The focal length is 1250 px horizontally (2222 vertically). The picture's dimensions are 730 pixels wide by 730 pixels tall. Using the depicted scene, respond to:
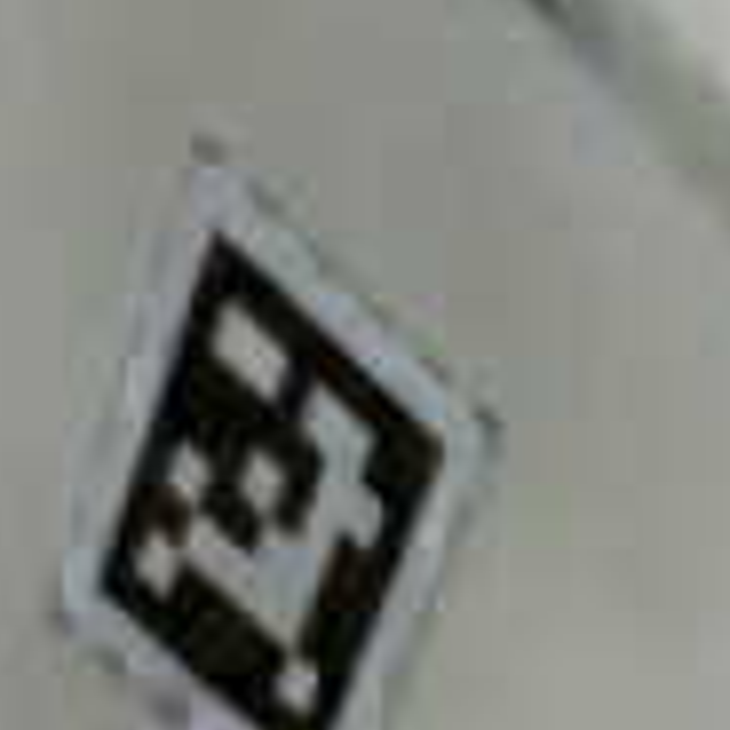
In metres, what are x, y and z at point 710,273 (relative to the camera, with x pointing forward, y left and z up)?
(0.098, -0.027, 0.004)

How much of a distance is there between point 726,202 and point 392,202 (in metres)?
0.026

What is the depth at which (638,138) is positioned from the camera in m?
0.096

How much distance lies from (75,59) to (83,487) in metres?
0.020

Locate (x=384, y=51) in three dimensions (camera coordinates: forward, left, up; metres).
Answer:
(0.091, -0.001, 0.013)

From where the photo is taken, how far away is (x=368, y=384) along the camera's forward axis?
98 millimetres

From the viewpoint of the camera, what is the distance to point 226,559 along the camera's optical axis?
0.101m

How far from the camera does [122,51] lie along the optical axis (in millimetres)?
89

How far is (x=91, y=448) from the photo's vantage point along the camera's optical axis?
97 millimetres

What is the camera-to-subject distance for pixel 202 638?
0.102m

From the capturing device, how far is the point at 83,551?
0.324 feet

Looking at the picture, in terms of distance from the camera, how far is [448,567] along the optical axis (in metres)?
0.103

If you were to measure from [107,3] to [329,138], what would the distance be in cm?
1.7

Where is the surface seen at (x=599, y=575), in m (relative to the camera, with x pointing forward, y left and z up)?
(0.105, -0.019, -0.010)

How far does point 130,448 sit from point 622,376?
0.128 ft

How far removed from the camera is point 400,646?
0.104 meters
